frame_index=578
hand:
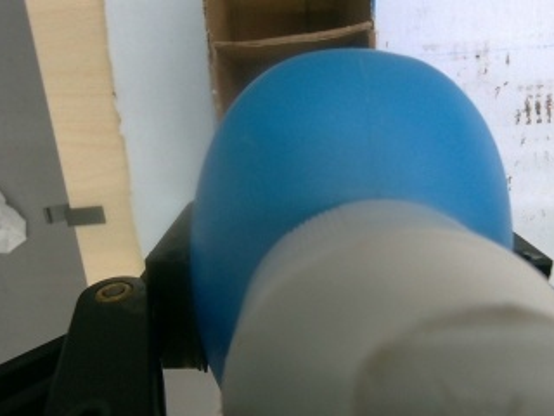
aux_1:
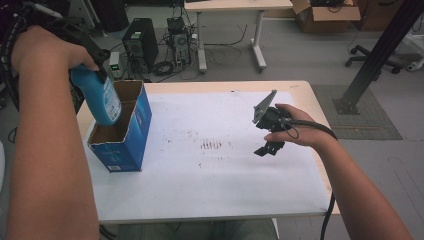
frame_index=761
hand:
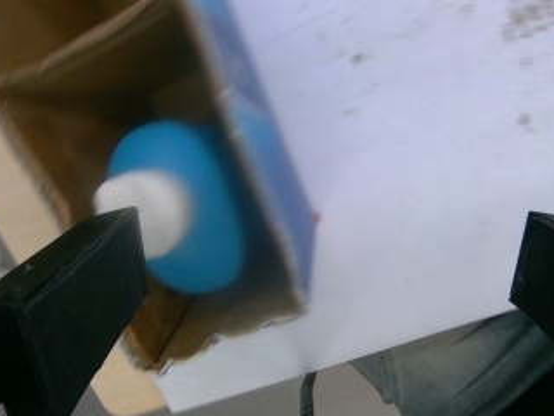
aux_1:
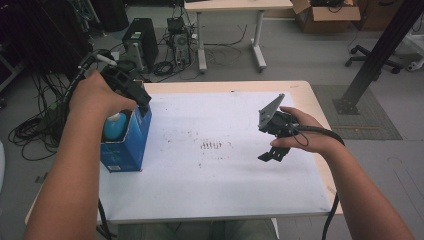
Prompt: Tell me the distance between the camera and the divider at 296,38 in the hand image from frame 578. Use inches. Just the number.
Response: 8.9

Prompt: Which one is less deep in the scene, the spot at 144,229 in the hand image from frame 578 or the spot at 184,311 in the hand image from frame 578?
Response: spot at 184,311 in the hand image from frame 578

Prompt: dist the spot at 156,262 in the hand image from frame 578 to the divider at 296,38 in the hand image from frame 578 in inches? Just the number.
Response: 7.1

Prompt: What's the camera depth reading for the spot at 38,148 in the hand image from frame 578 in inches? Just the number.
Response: 42.3

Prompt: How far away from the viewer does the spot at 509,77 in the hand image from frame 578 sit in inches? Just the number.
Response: 14.8

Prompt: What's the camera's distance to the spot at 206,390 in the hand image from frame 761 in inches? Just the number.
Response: 15.0

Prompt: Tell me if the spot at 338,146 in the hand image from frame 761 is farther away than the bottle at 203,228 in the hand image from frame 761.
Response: yes

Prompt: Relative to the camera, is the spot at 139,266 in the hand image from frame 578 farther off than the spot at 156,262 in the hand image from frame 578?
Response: yes

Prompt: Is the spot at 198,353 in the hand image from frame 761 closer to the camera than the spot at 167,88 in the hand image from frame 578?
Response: yes

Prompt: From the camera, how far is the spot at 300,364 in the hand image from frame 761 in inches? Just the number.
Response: 14.3

